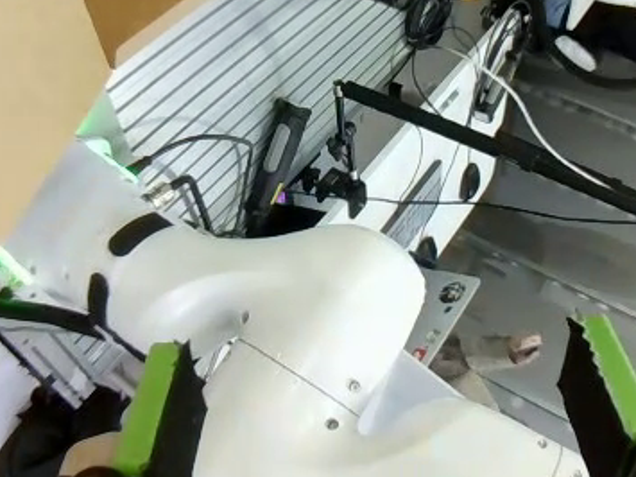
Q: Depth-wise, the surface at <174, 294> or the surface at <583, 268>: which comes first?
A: surface at <174, 294>
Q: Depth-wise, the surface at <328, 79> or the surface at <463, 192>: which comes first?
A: surface at <328, 79>
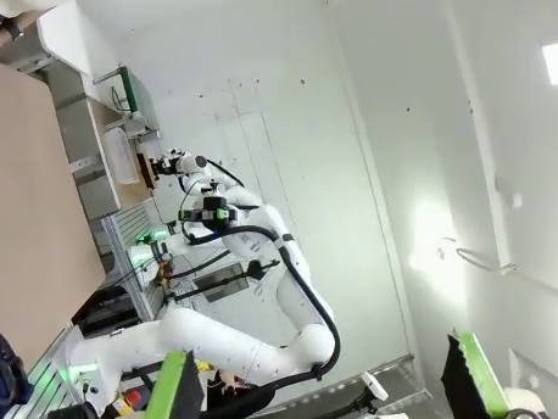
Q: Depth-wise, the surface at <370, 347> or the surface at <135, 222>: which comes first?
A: surface at <135, 222>
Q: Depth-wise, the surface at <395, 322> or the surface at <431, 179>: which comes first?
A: surface at <431, 179>
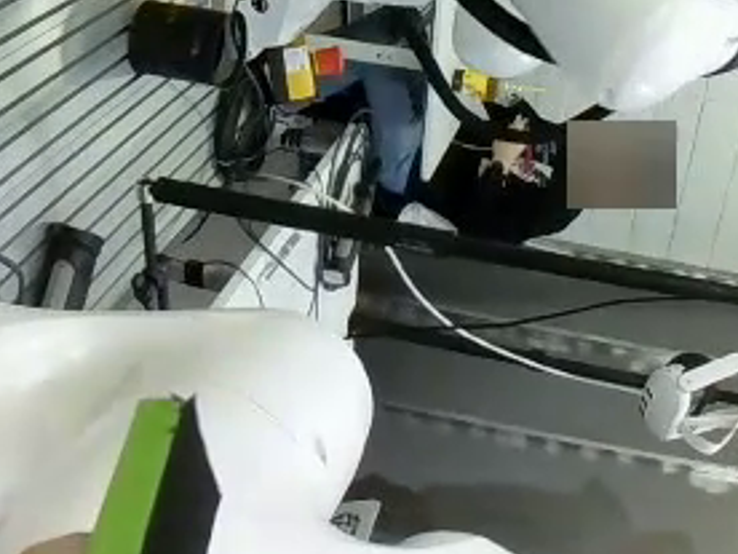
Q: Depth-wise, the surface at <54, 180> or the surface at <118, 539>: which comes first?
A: surface at <118, 539>
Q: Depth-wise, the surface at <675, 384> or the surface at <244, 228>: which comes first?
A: surface at <244, 228>
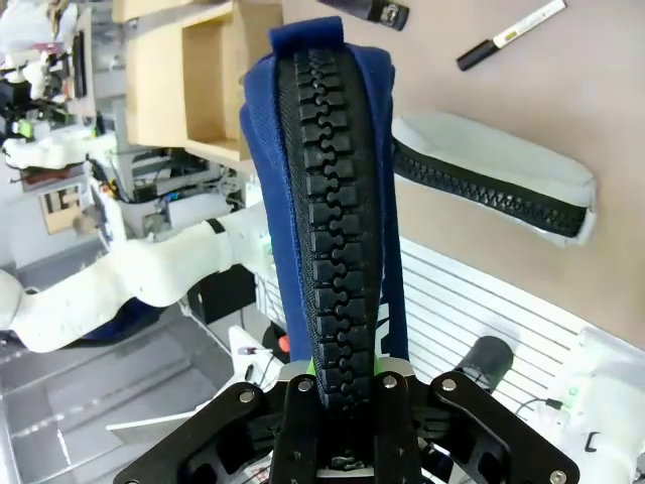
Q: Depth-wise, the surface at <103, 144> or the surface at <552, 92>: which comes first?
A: surface at <552, 92>
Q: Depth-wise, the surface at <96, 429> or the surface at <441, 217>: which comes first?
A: surface at <441, 217>
